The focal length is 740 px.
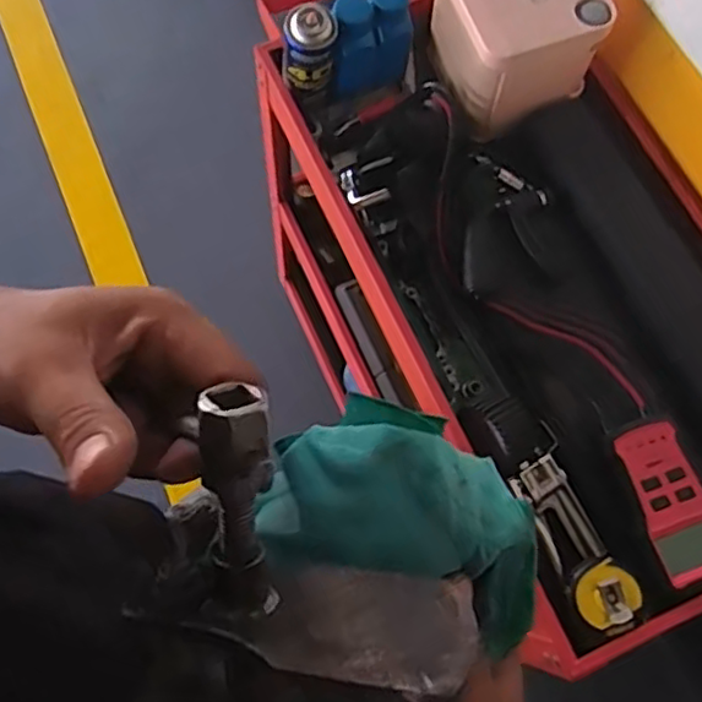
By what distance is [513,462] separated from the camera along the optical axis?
0.685 metres

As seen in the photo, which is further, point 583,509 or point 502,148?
point 502,148

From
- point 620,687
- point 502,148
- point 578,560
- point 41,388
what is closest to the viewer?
point 41,388

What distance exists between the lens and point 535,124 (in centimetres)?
81.9

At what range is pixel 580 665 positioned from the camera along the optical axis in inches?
24.87

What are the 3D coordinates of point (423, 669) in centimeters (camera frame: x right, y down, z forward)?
(2.1, 9.4, 22.6)

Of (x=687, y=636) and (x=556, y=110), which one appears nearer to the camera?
(x=556, y=110)

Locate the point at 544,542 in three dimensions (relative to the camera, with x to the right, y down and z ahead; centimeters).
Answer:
(17.5, 17.2, 68.5)

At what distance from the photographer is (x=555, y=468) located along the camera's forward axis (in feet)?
2.299

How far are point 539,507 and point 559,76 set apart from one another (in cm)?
43.4

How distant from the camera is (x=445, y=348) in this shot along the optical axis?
0.756 meters

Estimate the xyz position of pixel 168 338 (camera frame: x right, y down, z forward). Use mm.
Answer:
(-64, -4, 256)

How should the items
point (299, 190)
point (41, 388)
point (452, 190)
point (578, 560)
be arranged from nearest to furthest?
point (41, 388)
point (578, 560)
point (452, 190)
point (299, 190)

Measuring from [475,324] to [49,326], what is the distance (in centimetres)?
55.0

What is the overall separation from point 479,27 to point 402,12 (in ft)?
0.259

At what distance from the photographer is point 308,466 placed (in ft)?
0.935

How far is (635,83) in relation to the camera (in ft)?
2.452

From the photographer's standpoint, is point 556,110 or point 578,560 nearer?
point 578,560

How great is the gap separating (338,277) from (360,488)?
2.678 feet

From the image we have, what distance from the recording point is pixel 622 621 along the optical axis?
0.641 meters

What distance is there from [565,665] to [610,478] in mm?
162

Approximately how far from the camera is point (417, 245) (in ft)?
2.444

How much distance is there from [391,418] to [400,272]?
478 mm
